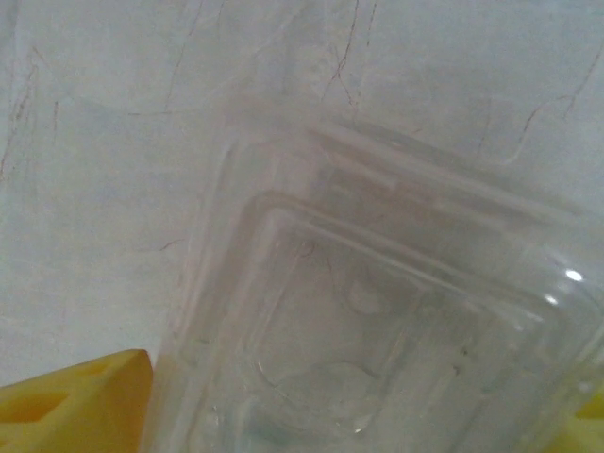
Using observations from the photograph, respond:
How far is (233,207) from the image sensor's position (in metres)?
0.11

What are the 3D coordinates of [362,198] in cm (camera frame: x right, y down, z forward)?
(1.7, -0.8, 9.8)

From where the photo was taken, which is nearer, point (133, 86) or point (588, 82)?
point (588, 82)

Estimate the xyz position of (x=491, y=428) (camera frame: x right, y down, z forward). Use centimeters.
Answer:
(4.1, 4.2, 7.7)

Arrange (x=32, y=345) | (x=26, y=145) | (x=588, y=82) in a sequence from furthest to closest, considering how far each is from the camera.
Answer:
(x=32, y=345) → (x=26, y=145) → (x=588, y=82)

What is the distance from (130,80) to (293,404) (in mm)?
115

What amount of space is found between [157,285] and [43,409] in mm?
60

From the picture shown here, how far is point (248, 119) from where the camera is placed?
10.2cm

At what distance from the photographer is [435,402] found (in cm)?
10.7

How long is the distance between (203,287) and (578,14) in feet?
0.39

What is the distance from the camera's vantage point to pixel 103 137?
0.392ft

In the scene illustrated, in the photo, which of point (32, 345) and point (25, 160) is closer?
point (25, 160)

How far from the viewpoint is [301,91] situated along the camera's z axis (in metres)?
0.10

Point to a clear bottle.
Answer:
(377, 312)

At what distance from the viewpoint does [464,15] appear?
0.08 m

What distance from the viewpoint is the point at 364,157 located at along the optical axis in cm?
9.5

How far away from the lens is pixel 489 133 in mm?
85

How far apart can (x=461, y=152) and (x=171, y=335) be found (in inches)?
4.38
